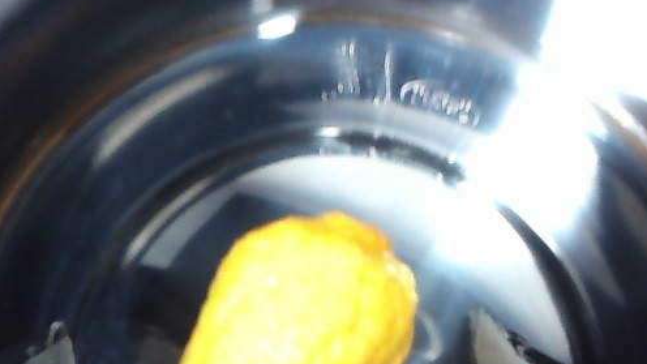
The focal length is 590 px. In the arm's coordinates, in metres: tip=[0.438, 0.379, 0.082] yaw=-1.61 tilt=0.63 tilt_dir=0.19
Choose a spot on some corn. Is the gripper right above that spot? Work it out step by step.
Corn: at (283, 360)
Spot straight below the gripper: (278, 341)
Gap right in the image ≈ 0.005 m
Gap up in the image ≈ -0.005 m
Image right, in the arm's axes = (cos(yaw), sin(yaw)) = (cos(-1.61), sin(-1.61)) = (-0.039, -0.999)
Image up, in the arm's axes = (-sin(yaw), cos(yaw)) = (0.999, -0.039)
Move = gap right * image right + gap up * image up = 0.005 * (-0.039, -0.999) + (-0.005) * (0.999, -0.039) = (-0.005, -0.005) m
Target = tip + move = (0.438, 0.379) + (-0.005, -0.005) = (0.433, 0.374) m
Length of the move = sqrt((-0.005)^2 + (-0.005)^2) = 0.007 m
Lined up (within 0.02 m)? 0.007 < 0.02, so yes
